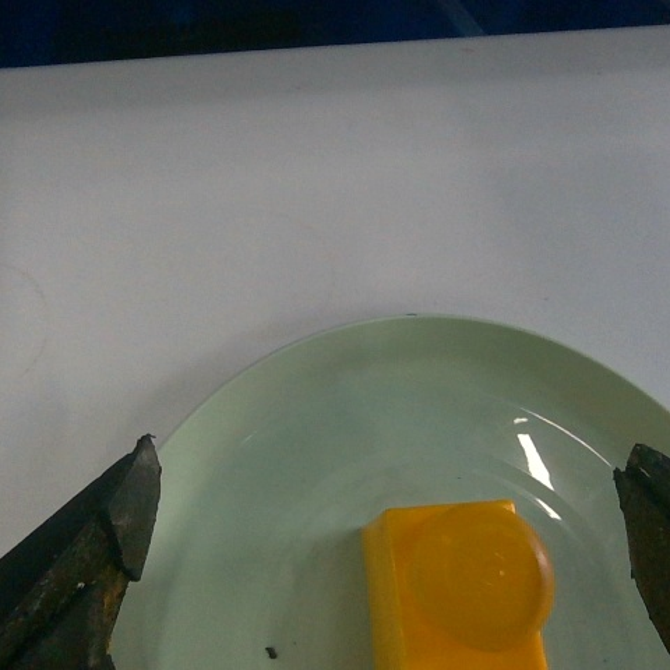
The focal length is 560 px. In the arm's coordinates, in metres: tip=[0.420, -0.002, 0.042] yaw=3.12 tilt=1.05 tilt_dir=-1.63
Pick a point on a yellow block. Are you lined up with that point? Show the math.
Yellow block: pixel (458, 586)
Where the gripper would land if lowered straight down: (358, 540)
Gap right in the picture ≈ 0.014 m
Gap up in the picture ≈ -0.018 m
Picture right, in the arm's axes = (cos(yaw), sin(yaw)) = (cos(3.12), sin(3.12)) = (-1.000, 0.022)
Picture up, in the arm's axes = (-sin(yaw), cos(yaw)) = (-0.022, -1.000)
Move = gap right * picture right + gap up * picture up = 0.014 * (-1.000, 0.022) + (-0.018) * (-0.022, -1.000) = (-0.014, 0.018) m
Goal = tip + move = (0.420, -0.002) + (-0.014, 0.018) = (0.406, 0.016) m
Length of the move = sqrt((-0.014)^2 + 0.018^2) = 0.023 m
Lined up (within 0.02 m)? 0.023 >= 0.02, so no
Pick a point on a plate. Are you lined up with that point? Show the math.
Plate: pixel (282, 448)
Where the gripper would land if lowered straight down: (358, 540)
Gap right in the picture ≈ -0.022 m
Gap up in the picture ≈ 0.027 m
Picture right, in the arm's axes = (cos(yaw), sin(yaw)) = (cos(3.12), sin(3.12)) = (-1.000, 0.022)
Picture up, in the arm's axes = (-sin(yaw), cos(yaw)) = (-0.022, -1.000)
Move = gap right * picture right + gap up * picture up = -0.022 * (-1.000, 0.022) + 0.027 * (-0.022, -1.000) = (0.021, -0.027) m
Goal = tip + move = (0.420, -0.002) + (0.021, -0.027) = (0.441, -0.029) m
Length of the move = sqrt(0.021^2 + (-0.027)^2) = 0.034 m
Lined up (within 0.02 m)? 0.034 >= 0.02, so no
